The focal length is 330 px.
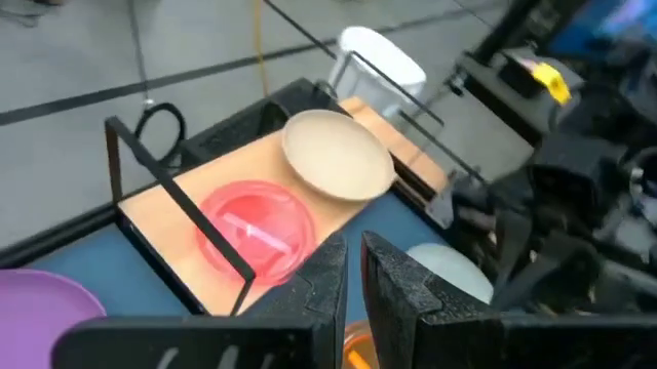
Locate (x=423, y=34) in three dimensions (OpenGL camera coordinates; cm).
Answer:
(93.5, 155.8, -335.6)

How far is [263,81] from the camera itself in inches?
83.64

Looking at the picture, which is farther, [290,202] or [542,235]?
[290,202]

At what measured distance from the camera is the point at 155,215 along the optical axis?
400 millimetres

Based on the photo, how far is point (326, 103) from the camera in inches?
48.19

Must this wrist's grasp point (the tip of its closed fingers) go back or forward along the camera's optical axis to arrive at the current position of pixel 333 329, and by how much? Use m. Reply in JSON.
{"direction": "back", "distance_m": 0.055}

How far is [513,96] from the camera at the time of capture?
79.7cm

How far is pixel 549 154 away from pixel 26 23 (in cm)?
242.3

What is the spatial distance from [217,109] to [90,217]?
153.7cm

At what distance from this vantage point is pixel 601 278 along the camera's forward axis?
240 millimetres

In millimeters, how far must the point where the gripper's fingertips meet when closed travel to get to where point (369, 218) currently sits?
478

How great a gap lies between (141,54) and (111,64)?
17.8 centimetres

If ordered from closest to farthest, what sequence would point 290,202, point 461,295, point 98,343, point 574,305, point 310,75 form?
point 98,343, point 461,295, point 574,305, point 290,202, point 310,75

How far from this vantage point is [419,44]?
315.6cm

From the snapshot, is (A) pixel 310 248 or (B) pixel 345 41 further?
(B) pixel 345 41

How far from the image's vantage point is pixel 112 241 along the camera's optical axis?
0.408 m

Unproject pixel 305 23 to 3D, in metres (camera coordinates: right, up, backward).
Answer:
(-0.209, 1.329, -2.669)

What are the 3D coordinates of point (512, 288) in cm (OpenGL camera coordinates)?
(13.2, -7.4, -24.0)

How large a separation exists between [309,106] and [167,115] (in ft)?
2.816

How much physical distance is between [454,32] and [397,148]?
3645 mm

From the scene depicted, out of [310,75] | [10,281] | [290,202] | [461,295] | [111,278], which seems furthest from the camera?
[310,75]

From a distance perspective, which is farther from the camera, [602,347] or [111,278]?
[111,278]

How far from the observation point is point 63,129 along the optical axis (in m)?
1.434

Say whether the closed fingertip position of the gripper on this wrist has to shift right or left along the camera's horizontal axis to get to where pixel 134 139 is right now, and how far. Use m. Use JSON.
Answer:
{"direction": "left", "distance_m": 0.185}

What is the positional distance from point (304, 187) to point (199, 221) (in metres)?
0.252

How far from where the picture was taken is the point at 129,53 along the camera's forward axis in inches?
72.96

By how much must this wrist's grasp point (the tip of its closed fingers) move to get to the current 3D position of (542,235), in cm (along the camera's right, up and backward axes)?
(15.9, -1.9, -15.4)
